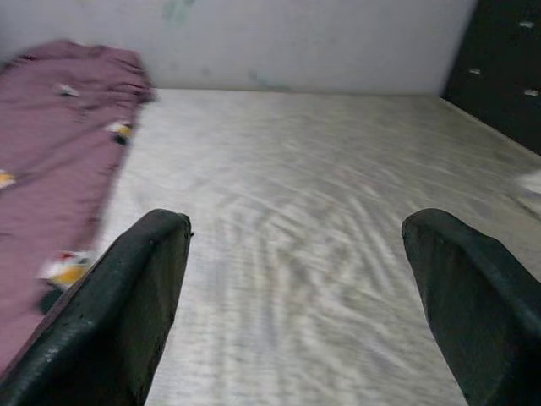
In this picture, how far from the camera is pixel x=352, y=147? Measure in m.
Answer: roughly 1.014 m
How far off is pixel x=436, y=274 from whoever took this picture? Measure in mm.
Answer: roughly 87 mm
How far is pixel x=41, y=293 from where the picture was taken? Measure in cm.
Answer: roughly 49.0 cm
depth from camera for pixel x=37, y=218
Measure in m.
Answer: roughly 0.619 m
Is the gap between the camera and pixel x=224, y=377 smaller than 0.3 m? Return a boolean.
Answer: false
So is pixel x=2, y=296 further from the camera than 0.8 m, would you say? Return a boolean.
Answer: false
